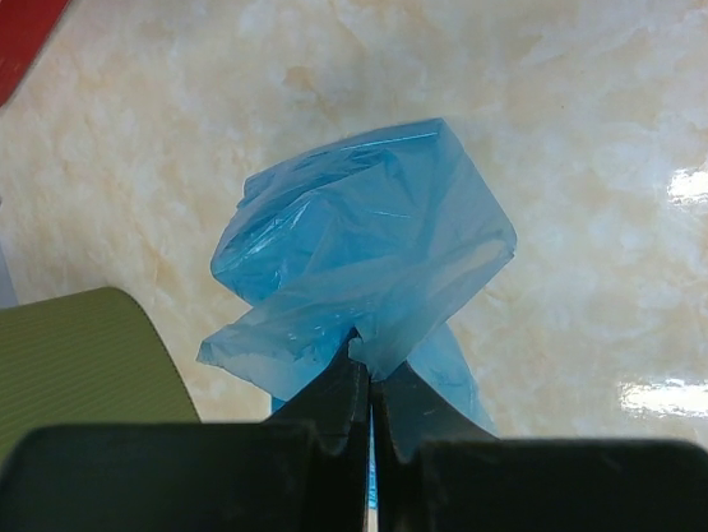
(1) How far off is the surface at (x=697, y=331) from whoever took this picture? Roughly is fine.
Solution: 23 cm
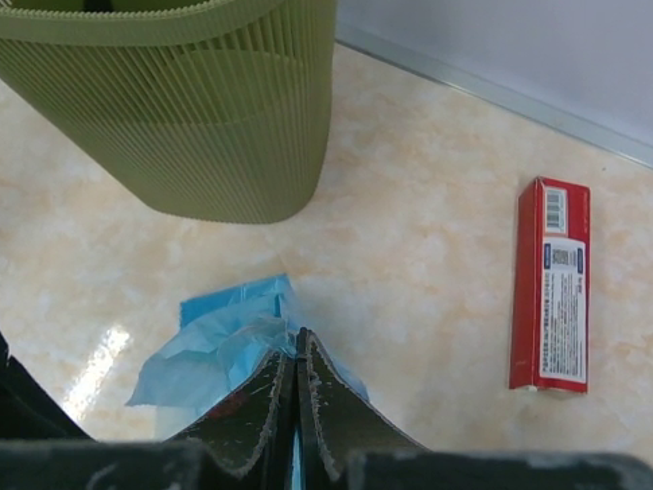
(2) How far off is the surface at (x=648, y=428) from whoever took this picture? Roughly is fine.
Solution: 44 cm
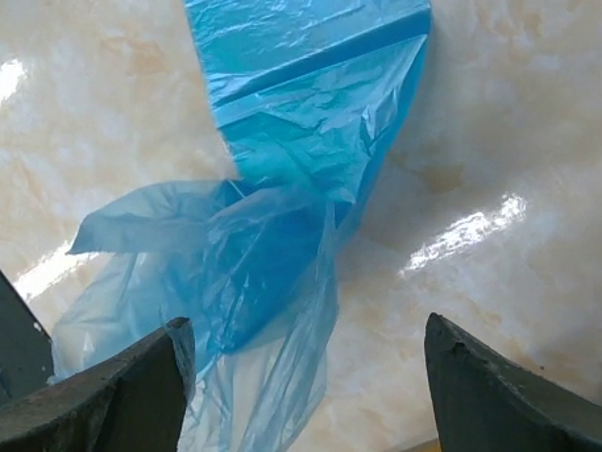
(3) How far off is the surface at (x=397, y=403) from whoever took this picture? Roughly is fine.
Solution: 29 cm
